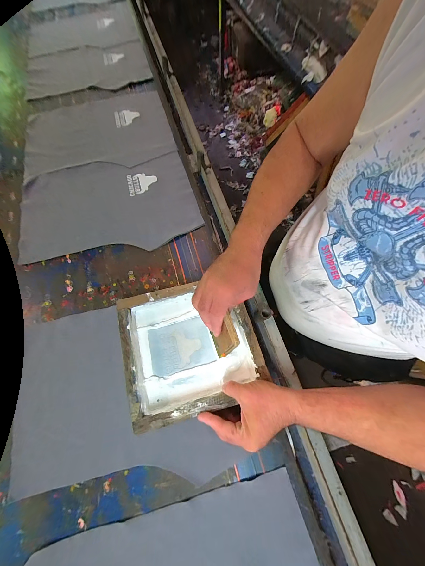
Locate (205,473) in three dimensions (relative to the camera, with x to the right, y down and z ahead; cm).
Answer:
(-1.3, 33.2, 35.7)

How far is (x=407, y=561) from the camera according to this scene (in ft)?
3.206

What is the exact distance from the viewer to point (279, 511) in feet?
1.116

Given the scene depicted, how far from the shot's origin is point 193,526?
13.15 inches

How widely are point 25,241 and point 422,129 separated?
788 millimetres

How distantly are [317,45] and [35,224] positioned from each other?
1293 millimetres

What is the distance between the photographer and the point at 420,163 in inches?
6.98

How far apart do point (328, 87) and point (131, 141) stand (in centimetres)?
59.0

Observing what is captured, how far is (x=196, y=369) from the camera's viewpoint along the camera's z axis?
16.48 inches

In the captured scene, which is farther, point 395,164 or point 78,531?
point 78,531

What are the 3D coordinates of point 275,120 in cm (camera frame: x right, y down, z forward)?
(54.6, -142.3, 178.8)

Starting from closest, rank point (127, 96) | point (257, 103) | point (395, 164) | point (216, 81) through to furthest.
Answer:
point (395, 164)
point (127, 96)
point (257, 103)
point (216, 81)

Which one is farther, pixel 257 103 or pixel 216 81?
pixel 216 81

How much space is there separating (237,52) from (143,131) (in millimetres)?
2186

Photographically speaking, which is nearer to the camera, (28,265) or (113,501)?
(113,501)

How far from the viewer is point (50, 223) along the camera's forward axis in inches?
22.57

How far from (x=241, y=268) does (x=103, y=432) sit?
0.406m

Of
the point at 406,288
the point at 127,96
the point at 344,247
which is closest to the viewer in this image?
the point at 406,288

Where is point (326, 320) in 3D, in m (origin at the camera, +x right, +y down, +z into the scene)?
(0.187, 0.062, 0.335)

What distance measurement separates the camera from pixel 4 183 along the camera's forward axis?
61.8 centimetres

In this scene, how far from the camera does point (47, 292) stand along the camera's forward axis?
490 millimetres

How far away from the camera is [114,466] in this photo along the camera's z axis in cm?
36.6

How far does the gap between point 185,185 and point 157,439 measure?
24.00 inches
